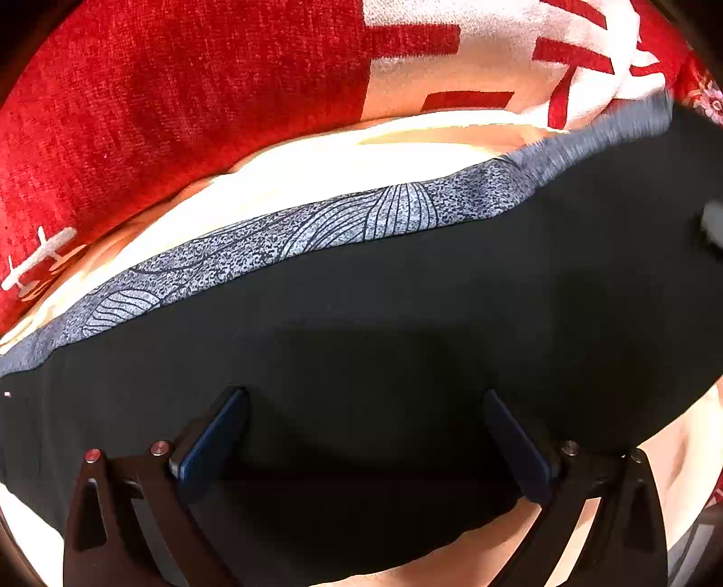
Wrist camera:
What's the depth of the cream sheet at (316, 166) in this frame?
Options: 29.0 inches | 16.7 inches | 9.7 inches | 5.6 inches
5.6 inches
Please report the distance between the lens and point (189, 449).
Options: 2.5 inches | 12.3 inches | 7.3 inches | 4.3 inches
2.5 inches
Is point (229, 300) at less than 8.4 inches from the camera?
Options: No | Yes
Yes
